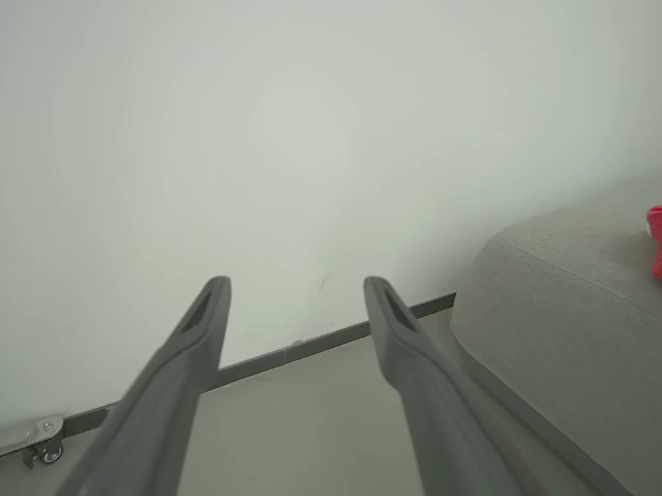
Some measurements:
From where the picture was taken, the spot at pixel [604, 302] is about 45.5 centimetres away.
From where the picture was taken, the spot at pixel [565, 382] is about 49.3 centimetres away.
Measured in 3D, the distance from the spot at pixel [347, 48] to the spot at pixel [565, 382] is 61.4 centimetres.
